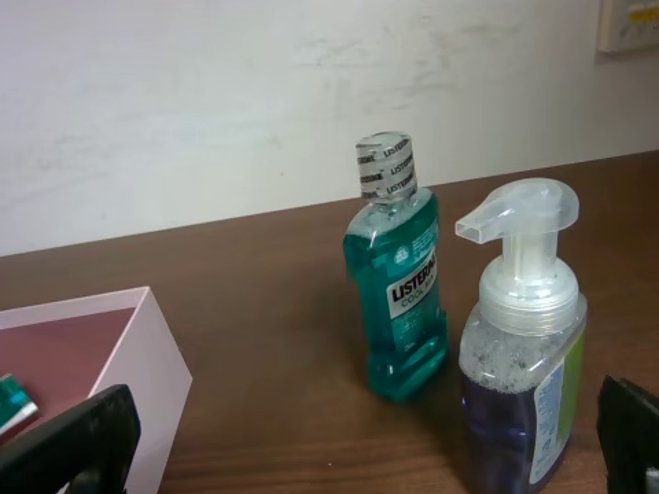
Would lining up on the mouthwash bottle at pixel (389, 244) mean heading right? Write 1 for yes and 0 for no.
1
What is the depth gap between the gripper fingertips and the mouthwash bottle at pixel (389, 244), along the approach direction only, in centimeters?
15.7
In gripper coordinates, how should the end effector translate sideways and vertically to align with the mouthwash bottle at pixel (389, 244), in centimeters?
right 2.1, then down 3.3
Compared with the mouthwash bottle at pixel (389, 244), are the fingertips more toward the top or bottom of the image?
bottom
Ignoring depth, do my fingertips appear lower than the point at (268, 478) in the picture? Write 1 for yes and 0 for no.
0
